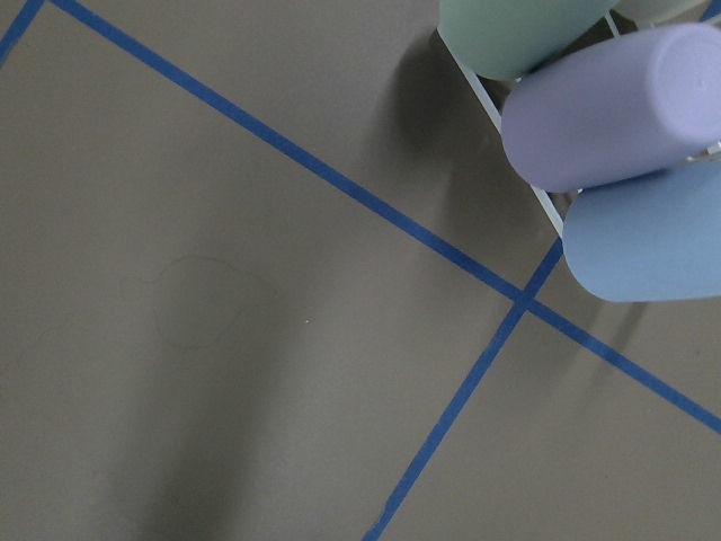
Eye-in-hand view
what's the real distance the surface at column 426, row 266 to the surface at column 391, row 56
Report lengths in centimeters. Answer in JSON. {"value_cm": 14.9}
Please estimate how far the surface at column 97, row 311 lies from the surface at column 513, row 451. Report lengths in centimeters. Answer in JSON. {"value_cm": 31.1}
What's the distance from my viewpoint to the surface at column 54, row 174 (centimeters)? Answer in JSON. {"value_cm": 35.6}
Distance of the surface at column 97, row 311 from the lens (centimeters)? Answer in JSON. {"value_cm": 36.0}
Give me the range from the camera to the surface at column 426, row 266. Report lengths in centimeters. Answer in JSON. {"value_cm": 36.9}
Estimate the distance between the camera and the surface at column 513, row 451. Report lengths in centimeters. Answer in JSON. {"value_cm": 37.7}
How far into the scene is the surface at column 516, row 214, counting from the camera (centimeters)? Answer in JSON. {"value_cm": 37.1}
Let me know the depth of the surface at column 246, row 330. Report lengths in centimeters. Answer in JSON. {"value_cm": 36.5}
